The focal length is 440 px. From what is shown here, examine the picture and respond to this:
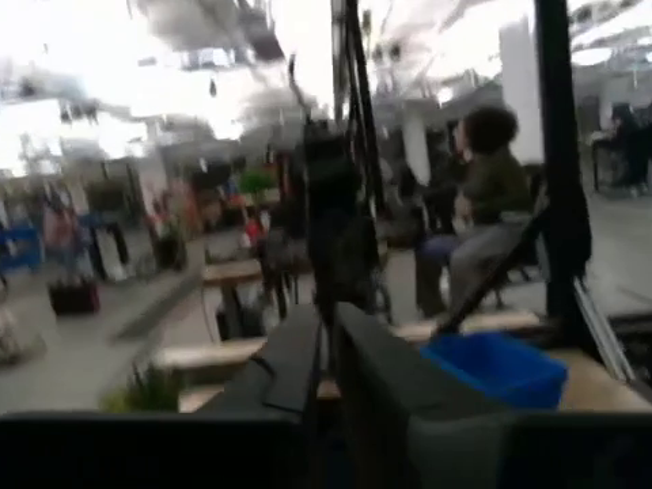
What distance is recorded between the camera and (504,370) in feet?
1.978

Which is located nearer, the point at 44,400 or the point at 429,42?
the point at 44,400

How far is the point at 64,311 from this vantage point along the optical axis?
4.379m

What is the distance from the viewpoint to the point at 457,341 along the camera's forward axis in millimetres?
633

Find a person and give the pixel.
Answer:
(486,204)

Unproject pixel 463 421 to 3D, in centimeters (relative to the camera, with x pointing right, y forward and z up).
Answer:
(1.6, 5.1, -2.0)

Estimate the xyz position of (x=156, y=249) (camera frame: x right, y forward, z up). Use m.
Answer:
(-1.942, 4.904, -0.055)

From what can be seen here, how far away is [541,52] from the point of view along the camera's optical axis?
65.3 centimetres

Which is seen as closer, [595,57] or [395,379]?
[395,379]

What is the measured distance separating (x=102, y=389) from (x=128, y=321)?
134.2 centimetres

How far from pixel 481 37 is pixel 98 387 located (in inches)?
182.44

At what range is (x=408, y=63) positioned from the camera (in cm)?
469.5

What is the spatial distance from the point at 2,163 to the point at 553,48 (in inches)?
206.90

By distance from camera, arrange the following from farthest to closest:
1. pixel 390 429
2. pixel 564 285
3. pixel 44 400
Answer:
pixel 44 400
pixel 564 285
pixel 390 429

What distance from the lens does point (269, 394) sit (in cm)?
6.1

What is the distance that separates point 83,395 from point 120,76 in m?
3.460

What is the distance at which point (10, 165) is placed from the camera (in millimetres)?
4360

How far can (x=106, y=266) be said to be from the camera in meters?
4.862
